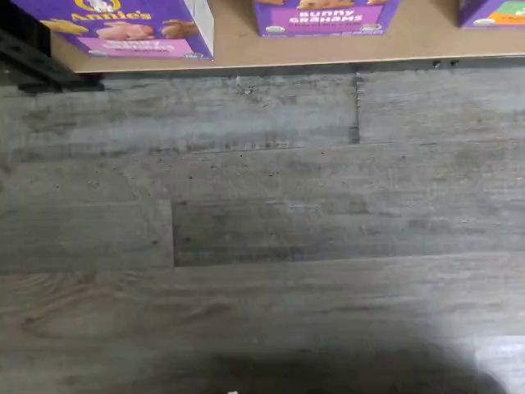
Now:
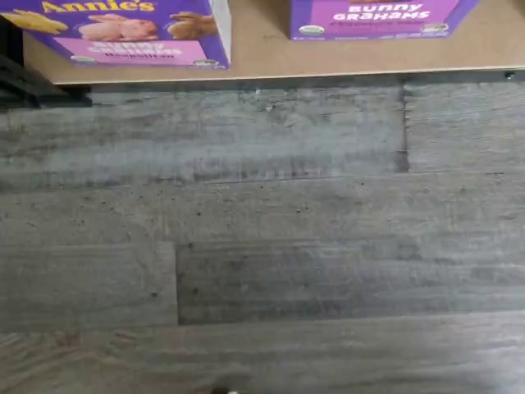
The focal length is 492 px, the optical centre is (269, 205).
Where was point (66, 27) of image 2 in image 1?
[86, 30]
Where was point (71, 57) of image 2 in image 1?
[89, 51]
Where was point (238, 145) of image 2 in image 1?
[222, 122]
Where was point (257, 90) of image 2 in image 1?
[238, 77]
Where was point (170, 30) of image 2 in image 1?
[163, 32]
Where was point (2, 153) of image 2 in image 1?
[32, 129]
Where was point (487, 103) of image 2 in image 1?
[423, 87]
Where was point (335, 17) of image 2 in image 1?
[290, 20]
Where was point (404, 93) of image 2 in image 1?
[356, 79]
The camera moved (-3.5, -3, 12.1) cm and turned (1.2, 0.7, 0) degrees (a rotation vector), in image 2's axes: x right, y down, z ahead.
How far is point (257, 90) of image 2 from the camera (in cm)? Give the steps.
Match in image 1: (238, 77)
Lens distortion: small
With the camera's turn undone = (238, 77) rotated by (-1.2, -0.7, 0) degrees = (232, 88)
Disparity in x = 232 − 257 = -25 px
Pixels from centre = 232 − 269 = -37 px
Depth = (focal length × move right − pixels from centre × move ahead) / disparity = (492 × (-3.5) − (-37) × 12.1) / (-25) = (-1722 − (-447.7)) / (-25) = -1274.3 / (-25) = 51.0 cm
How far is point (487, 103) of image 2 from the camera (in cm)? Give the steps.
Match in image 1: (423, 87)
Lens distortion: small
With the camera's turn undone = (423, 87) rotated by (-1.2, -0.7, 0) degrees = (416, 98)
Disparity in x = 416 − 487 = -71 px
Pixels from centre = 416 − 269 = 147 px
Depth = (focal length × move right − pixels from centre × move ahead) / disparity = (492 × (-3.5) − 147 × 12.1) / (-71) = (-1722 − 1778.7) / (-71) = -3500.7 / (-71) = 49.3 cm
